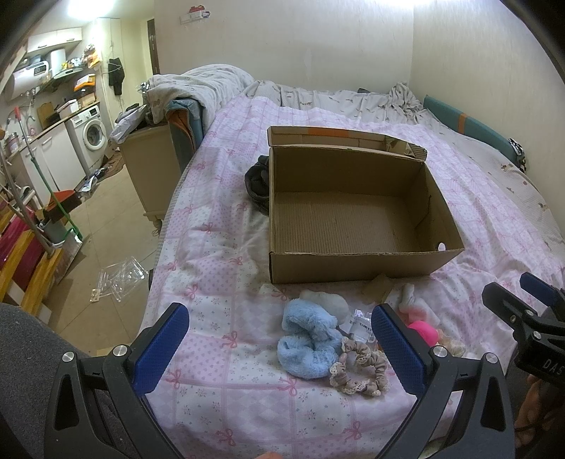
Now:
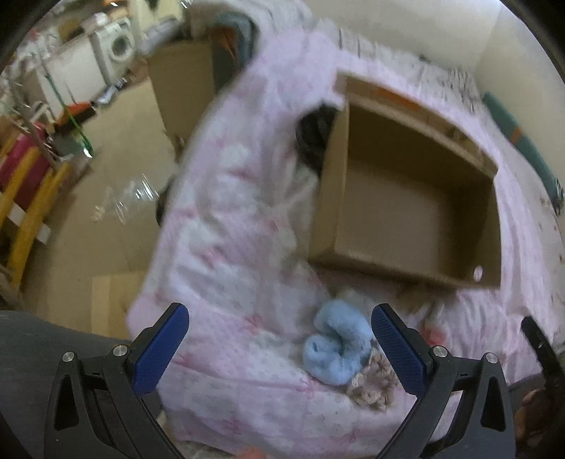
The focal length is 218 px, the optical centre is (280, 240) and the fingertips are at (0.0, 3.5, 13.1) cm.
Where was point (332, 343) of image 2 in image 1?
[301, 339]
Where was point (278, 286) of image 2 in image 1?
[246, 304]
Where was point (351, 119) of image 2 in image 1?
[275, 157]
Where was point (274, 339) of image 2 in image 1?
[251, 348]
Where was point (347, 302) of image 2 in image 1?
[304, 299]
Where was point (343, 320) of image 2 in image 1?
[300, 312]
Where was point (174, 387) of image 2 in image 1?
[167, 404]
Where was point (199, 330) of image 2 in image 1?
[184, 348]
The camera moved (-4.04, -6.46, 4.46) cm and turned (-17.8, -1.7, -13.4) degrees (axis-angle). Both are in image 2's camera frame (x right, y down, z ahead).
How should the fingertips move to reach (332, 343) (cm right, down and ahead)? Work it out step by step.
In image 1: (301, 339)
Lens distortion: large, but it mostly cancels out here
With the camera's turn undone = (301, 339) rotated by (17.8, 1.7, 13.4) degrees = (291, 269)
Disparity in y = 269 − 343 = -74 px
Pixels from centre = 269 − 240 = 29 px
Depth = (focal length × move down − pixels from centre × move ahead) / disparity = (218 × (-6.46) − 29 × 4.46) / (-74) = (-1408.28 − 129.34) / (-74) = -1537.62 / (-74) = 20.8 cm
Right of the camera ≈ 5.5 cm
Down from the camera ≈ 10.9 cm
From the fingertips = (right, down, depth) − fingertips = (5.5, 10.9, 20.8) − (0.0, 3.5, 13.1) = (5.5, 7.4, 7.7) cm
Is that point where the fingertips would close? no
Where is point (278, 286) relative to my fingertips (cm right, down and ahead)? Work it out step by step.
In image 1: (246, 304)
Lens distortion: small
With the camera's turn undone = (246, 304) rotated by (17.8, 1.7, 13.4) degrees = (248, 227)
Disparity in y = 227 − 286 = -59 px
Pixels from centre = 227 − 240 = -13 px
Depth = (focal length × move down − pixels from centre × move ahead) / disparity = (218 × (-6.46) − (-13) × 4.46) / (-59) = (-1408.28 − (-57.98)) / (-59) = -1350.3 / (-59) = 22.9 cm
Right of the camera = (x − centre x) × depth / focal length = (278 − 280) × 22.9 / 218 = -0.2 cm
Down from the camera = (y − centre y) × depth / focal length = (286 − 240) × 22.9 / 218 = 4.8 cm
From the fingertips = (right, down, depth) − fingertips = (-0.2, 4.8, 22.9) − (0.0, 3.5, 13.1) = (-0.2, 1.3, 9.8) cm
Is that point where the fingertips would close? no
